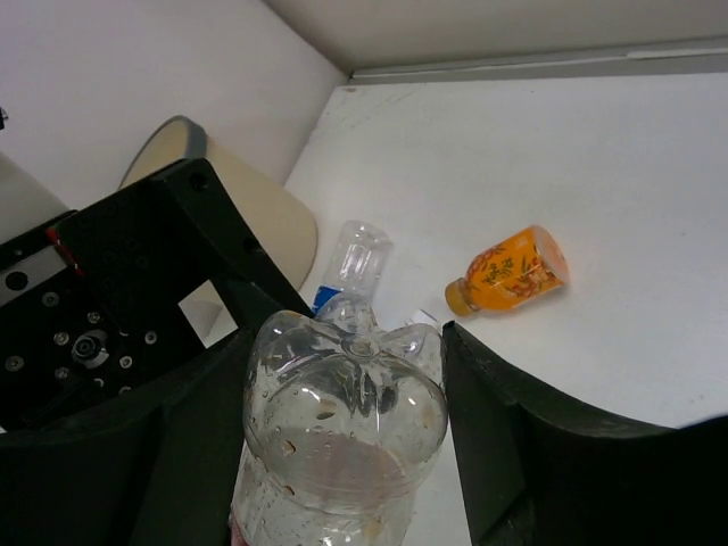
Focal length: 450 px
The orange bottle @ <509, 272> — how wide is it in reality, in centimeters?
~6.2 centimeters.
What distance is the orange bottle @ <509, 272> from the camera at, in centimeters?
~41.4 centimeters.
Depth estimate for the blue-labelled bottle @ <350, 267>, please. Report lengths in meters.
~0.593 meters.
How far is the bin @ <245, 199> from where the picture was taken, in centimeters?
~60.7 centimeters.
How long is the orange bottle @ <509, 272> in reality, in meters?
~0.122 meters.
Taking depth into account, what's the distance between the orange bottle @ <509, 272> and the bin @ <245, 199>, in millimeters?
~366 millimeters.
